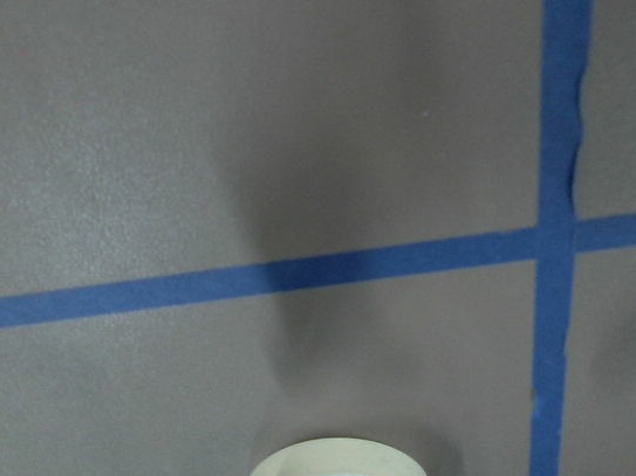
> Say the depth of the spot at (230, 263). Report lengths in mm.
163
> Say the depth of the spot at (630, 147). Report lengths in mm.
143
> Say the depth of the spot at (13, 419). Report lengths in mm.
200
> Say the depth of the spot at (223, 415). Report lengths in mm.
195
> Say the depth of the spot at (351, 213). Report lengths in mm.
153
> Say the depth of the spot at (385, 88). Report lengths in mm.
137
